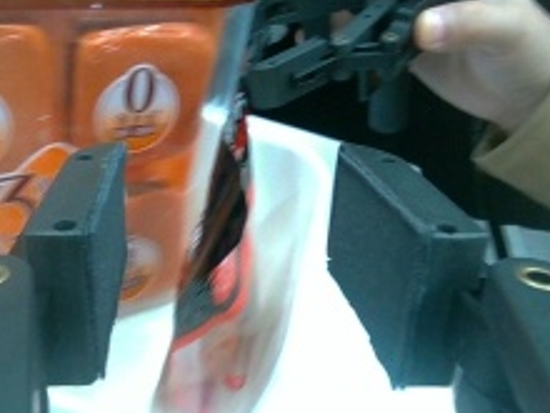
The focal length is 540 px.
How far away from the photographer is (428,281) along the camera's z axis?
0.084 metres

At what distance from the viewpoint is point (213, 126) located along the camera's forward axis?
0.254 metres

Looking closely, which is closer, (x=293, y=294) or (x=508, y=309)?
(x=508, y=309)

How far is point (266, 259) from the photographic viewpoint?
0.265m

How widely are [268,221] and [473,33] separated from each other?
0.469 feet

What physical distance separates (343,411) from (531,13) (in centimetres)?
23.2

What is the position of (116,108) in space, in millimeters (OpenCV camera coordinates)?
(-62, -38, 207)

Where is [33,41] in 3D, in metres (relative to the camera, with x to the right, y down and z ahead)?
(-0.082, -0.056, 0.175)

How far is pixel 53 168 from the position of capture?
0.663ft

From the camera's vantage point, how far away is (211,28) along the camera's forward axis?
0.711 ft

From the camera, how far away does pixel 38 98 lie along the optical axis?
7.27 inches

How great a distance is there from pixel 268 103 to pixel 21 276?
0.214m

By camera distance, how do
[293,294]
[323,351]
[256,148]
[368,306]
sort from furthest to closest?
[323,351]
[256,148]
[293,294]
[368,306]

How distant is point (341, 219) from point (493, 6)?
9.36 inches

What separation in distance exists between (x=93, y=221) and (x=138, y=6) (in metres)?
0.139

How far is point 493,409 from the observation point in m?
0.077

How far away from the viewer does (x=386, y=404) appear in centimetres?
28.5

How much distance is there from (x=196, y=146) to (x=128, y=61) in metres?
0.058

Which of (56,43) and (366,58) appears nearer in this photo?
(56,43)

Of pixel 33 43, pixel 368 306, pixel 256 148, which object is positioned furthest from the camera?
pixel 256 148

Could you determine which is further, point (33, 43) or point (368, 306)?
point (33, 43)

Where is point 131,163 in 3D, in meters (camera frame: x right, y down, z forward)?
(-0.062, -0.018, 0.226)

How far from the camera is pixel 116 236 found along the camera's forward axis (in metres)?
0.097
